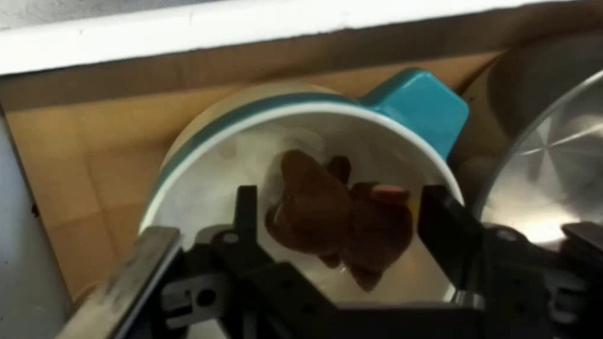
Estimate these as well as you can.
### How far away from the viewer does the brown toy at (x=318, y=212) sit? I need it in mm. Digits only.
168

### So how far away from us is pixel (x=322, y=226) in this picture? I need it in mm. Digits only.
169

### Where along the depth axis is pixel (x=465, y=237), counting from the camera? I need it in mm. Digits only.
131

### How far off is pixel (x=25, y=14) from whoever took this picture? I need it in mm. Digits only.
622

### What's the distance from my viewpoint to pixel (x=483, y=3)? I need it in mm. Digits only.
128

